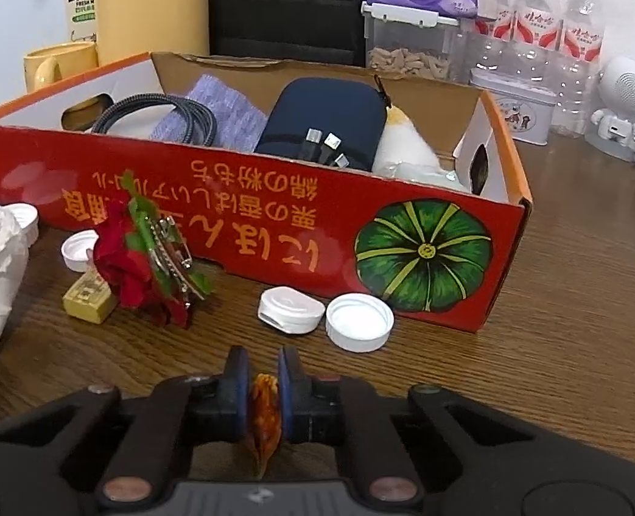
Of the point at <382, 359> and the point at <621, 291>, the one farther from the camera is the point at <621, 291>.
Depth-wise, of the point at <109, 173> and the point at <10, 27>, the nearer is the point at <109, 173>.
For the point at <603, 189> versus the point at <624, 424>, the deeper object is the point at <603, 189>.
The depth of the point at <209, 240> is twenty-two centimetres.
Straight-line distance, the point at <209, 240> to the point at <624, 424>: twenty-two centimetres.
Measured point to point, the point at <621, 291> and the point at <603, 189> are twenty centimetres apart.
